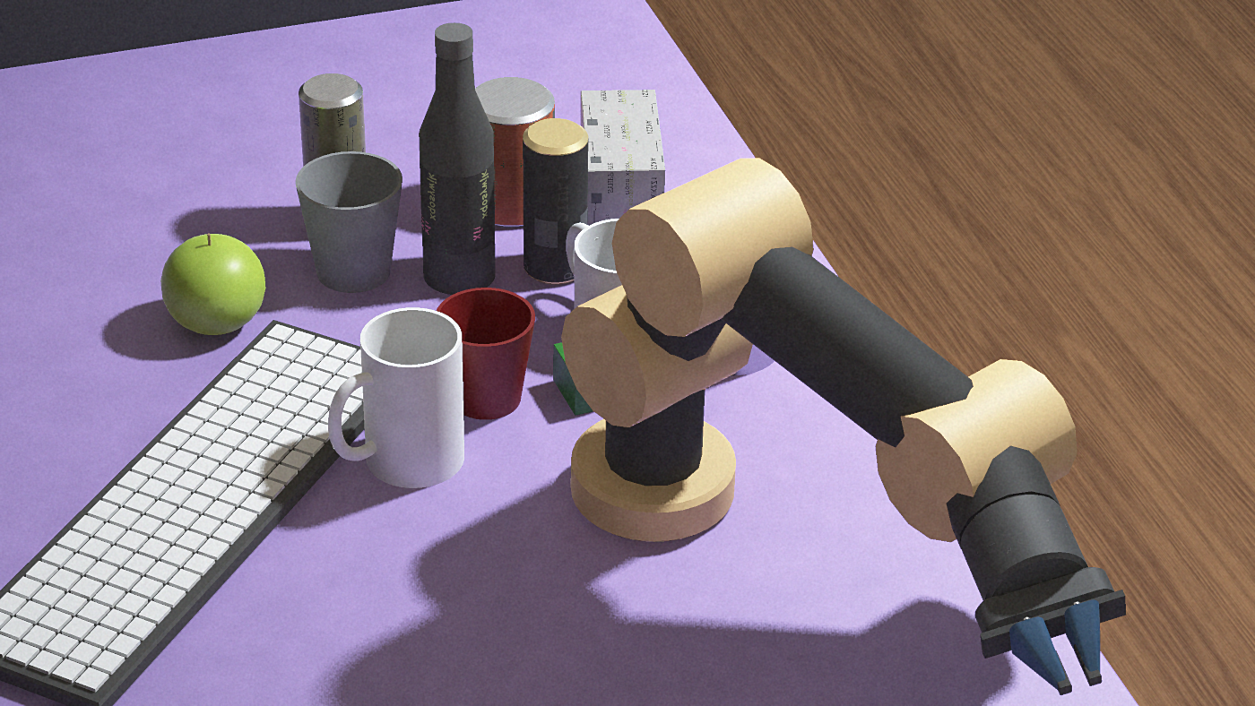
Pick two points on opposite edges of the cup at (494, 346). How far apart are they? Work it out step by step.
True size ≈ 9.9 cm
Edges: (479, 288), (511, 411)
Apparent size = √((511 - 479)² + (411 - 288)²) = 127 px
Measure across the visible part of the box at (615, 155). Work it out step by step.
True size ≈ 6.4 cm
Edges: (588, 157), (663, 152)
Apparent size = √((663 - 588)² + (157 - 152)²) = 75 px
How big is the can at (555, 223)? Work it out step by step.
True size ≈ 14.0 cm
Edges: (555, 118), (555, 284)
Apparent size = 284 - 118 = 166 px
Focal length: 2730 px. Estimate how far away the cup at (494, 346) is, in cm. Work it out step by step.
Depth = focal length · true size / apparent size = 2730 · 9.9 / 127 = 212.8 cm
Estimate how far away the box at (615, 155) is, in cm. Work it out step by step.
Depth = focal length · true size / apparent size = 2730 · 6.4 / 75 = 233.0 cm
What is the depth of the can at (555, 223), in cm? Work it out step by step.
Depth = focal length · true size / apparent size = 2730 · 14.0 / 166 = 230.2 cm
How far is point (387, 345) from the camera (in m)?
2.045
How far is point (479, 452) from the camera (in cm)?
207.9
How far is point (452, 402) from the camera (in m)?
2.015
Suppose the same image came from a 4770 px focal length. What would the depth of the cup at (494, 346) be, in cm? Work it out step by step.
Depth = focal length · true size / apparent size = 4770 · 9.9 / 127 = 371.8 cm
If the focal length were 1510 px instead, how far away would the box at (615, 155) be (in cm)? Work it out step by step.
Depth = focal length · true size / apparent size = 1510 · 6.4 / 75 = 128.9 cm
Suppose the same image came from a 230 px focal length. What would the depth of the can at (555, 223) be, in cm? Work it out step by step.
Depth = focal length · true size / apparent size = 230 · 14.0 / 166 = 19.4 cm
